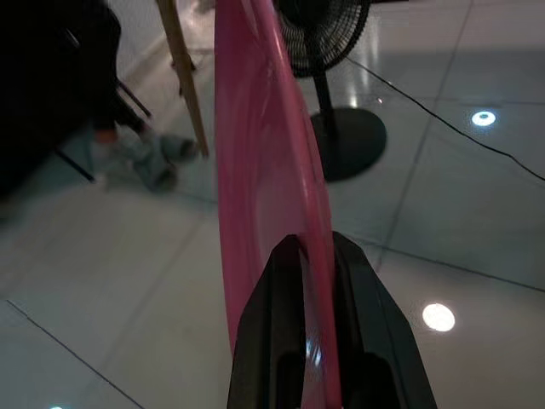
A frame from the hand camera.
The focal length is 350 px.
[request] What distance separates the point at <181, 340> from the camera in cm? Answer in a sentence.
[reply] Along the camera's viewing axis, the point at <181, 340> is 86.7 centimetres out.
[request] Looking at this photo, what's the depth of the point at <542, 172> in cm? Answer in a sentence.
[reply] The z-distance from the camera to the point at <542, 172> is 85.5 centimetres.
[request] Is it more than 55 centimetres from the camera to the point at <526, 243>? Yes or no?
[reply] yes
[request] Looking at this photo, what's the depth of the point at <386, 183> in cm? Answer in a sentence.
[reply] Relative to the camera, the point at <386, 183> sits at a depth of 94.6 centimetres.
[request] For this image, determine the depth of the point at <383, 181>. Measure in cm. Answer in a sentence.
[reply] The point at <383, 181> appears at a camera distance of 95.2 centimetres.
[request] Looking at this photo, what's the depth of the point at <74, 30> in cm? Answer in a sentence.
[reply] Relative to the camera, the point at <74, 30> sits at a depth of 105.7 centimetres.
[request] What's the distance between the point at <386, 183> and the point at <383, 181> in cm? Answer in a sentence.
[reply] From the point at <386, 183> to the point at <383, 181> it is 0.9 centimetres.
